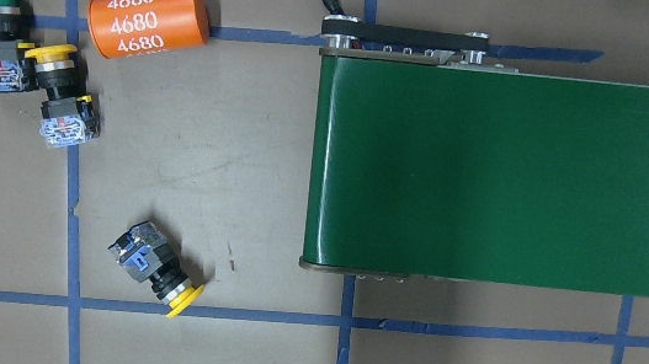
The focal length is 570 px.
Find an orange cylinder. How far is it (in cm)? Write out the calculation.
Pixel: (150, 20)
Endpoints: (90, 29), (206, 13)
Size in the image = sqrt((206 - 90)^2 + (29 - 13)^2) = 117 px
Physical size: about 8.6 cm
Depth = focal length * physical size / size in the image = 570 * 8.6 / 117 = 41.9 cm
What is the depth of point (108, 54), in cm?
43.6
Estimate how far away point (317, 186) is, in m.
0.407
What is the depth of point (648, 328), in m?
0.495
